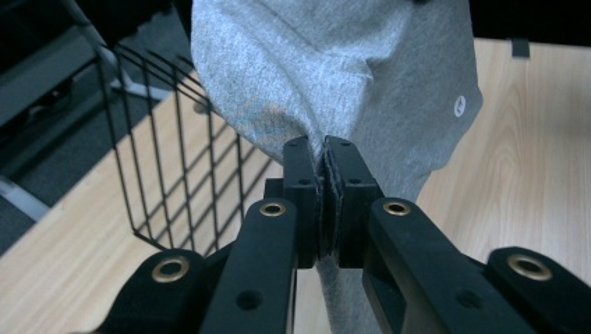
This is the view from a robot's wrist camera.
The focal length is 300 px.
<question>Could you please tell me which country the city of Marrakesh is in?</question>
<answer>Marrakesh is in Morocco.</answer>
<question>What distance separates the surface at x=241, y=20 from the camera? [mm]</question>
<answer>141</answer>
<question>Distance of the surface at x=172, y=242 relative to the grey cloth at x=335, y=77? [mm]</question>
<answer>270</answer>
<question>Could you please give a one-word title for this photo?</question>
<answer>Gripping</answer>
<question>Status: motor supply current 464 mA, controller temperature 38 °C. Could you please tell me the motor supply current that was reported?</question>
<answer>The reported motor supply current is 464 mA.</answer>
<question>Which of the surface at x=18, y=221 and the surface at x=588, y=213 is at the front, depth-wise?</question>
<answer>surface at x=588, y=213</answer>
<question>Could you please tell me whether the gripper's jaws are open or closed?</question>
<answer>Closed on the fabric</answer>
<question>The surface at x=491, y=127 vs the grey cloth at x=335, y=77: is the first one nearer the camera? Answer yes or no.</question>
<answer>no</answer>
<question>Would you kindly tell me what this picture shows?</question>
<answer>A black robotic gripper is pinching a piece of grey fabric above a light wooden surface, with a black wire basket to the left.</answer>
